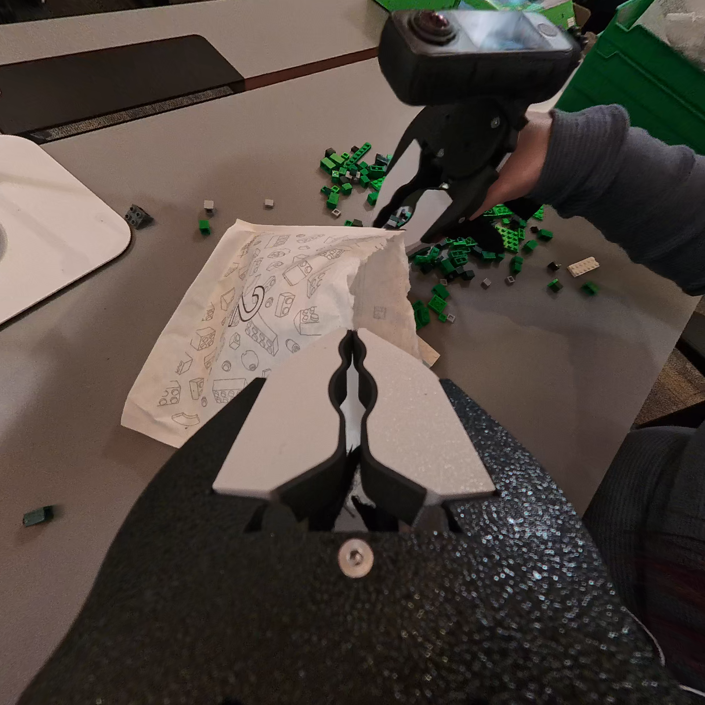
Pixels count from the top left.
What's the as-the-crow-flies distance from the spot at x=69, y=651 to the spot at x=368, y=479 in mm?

It's about 56 millimeters.

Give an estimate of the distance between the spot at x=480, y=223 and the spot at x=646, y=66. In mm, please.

approx 381 millimeters

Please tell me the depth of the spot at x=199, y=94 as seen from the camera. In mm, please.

Around 350 millimeters.

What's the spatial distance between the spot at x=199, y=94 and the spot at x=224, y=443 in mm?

~453 millimeters

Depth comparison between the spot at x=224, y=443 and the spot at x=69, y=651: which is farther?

The spot at x=224, y=443 is farther.

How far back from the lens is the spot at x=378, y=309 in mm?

161 millimeters or so.

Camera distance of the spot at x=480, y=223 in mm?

278 millimeters.

